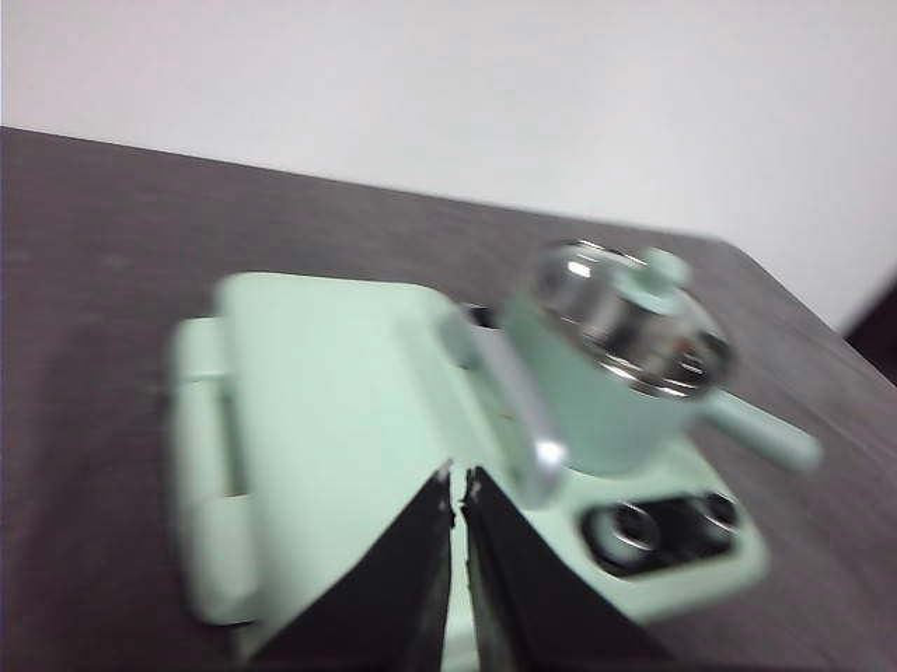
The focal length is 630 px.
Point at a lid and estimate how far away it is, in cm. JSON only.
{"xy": [621, 307], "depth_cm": 42.2}
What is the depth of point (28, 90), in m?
0.575
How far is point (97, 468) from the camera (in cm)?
36.7
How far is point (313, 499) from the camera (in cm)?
29.9
